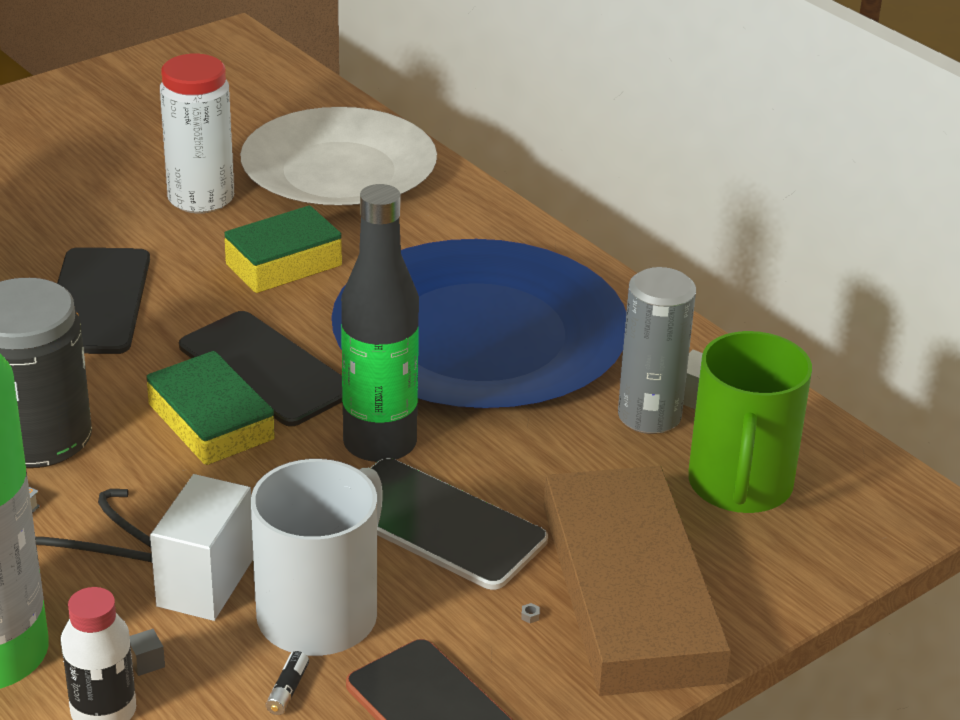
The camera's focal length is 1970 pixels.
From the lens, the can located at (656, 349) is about five feet away.
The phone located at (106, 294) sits six feet from the camera.
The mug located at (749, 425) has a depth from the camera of five feet.
